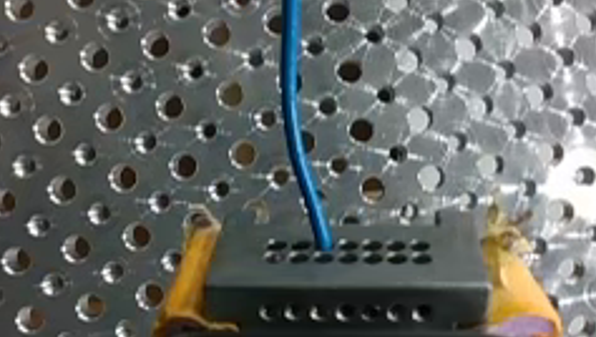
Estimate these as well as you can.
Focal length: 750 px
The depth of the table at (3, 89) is 256mm.
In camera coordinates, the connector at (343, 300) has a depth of 108mm.
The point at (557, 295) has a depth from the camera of 251mm.
